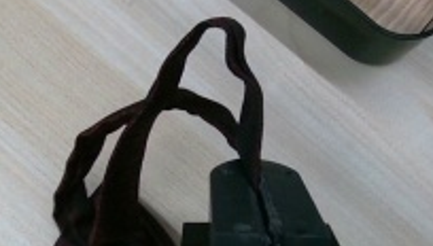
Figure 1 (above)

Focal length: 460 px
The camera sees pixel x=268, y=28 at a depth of 196 mm.
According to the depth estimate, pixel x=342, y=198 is 181 mm from the camera.
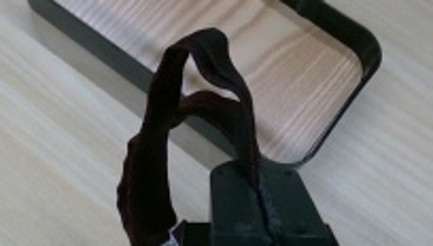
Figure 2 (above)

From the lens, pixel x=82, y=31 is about 263 mm away.
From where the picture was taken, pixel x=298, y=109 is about 268 mm away.
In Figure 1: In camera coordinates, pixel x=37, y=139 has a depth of 182 mm.
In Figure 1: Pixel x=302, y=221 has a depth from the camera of 83 mm.
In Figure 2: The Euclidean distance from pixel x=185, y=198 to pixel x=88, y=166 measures 56 mm.
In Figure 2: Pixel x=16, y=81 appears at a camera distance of 267 mm.
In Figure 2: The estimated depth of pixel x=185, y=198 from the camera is 246 mm.
